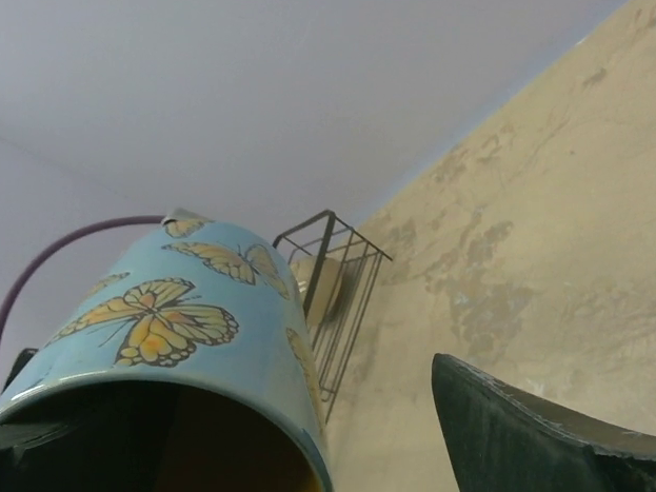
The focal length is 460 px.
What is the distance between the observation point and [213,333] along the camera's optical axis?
9.6 centimetres

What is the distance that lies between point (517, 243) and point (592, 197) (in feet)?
0.244

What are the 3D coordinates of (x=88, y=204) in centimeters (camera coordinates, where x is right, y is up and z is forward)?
(-45.8, 7.9, 85.2)

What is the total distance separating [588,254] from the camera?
0.351 metres

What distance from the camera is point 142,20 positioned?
22.00 inches

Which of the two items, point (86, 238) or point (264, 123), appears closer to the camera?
point (264, 123)

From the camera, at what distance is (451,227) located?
21.06 inches

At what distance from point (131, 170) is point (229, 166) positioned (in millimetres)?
200

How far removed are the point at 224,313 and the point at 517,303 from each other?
343 millimetres

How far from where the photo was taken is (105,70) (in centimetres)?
63.2

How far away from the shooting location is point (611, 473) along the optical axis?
0.062 metres

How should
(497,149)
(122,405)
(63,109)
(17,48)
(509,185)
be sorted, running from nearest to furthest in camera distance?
(122,405) → (509,185) → (497,149) → (17,48) → (63,109)

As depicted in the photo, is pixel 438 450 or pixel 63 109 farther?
pixel 63 109

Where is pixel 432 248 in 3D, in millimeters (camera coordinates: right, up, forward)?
(124, -3, 553)

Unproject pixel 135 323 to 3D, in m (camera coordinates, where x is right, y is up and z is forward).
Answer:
(-0.041, -0.016, 0.094)

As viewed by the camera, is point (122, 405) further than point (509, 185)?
No

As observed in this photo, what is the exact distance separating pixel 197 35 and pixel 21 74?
1.029 ft

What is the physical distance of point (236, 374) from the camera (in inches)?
3.41

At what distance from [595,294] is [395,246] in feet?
1.064

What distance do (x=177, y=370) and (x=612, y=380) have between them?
0.995 ft

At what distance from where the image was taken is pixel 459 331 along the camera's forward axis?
44.4cm

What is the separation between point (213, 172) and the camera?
30.84 inches

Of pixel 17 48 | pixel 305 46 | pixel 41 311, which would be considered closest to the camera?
pixel 305 46
